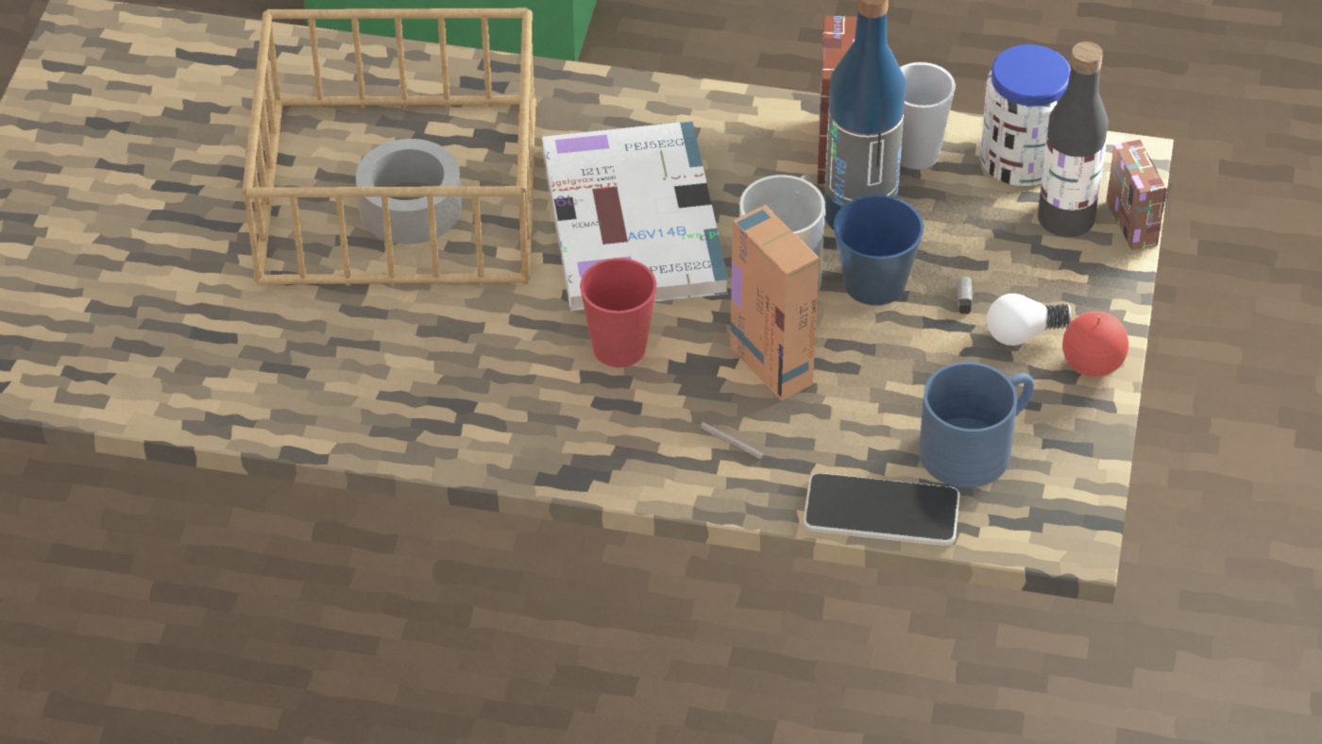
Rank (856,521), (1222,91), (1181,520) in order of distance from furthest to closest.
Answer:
(1222,91) > (1181,520) > (856,521)

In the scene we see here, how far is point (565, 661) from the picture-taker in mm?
3965

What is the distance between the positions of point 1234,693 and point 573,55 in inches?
54.95

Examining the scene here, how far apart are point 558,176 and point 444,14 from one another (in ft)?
0.68

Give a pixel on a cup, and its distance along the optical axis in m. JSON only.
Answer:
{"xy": [877, 246], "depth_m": 3.306}

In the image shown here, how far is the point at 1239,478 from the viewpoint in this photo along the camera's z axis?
4161 millimetres

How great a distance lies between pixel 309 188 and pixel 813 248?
1.662ft

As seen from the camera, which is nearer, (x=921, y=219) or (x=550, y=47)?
(x=921, y=219)

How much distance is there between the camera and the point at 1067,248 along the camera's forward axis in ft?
10.94

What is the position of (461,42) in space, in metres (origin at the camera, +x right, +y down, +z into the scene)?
(-0.291, -0.480, 4.689)

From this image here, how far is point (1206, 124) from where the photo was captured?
460.8 cm

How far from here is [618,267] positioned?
3.20 m

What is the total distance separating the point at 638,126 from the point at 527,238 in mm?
196

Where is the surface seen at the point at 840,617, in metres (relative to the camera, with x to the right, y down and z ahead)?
(0.224, 0.305, 4.010)

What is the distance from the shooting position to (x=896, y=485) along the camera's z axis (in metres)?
3.11

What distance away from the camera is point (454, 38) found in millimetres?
4686

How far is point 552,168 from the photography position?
3385mm

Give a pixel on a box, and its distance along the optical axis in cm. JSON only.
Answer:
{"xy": [773, 301], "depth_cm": 310.7}

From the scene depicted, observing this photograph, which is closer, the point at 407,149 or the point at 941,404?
the point at 941,404
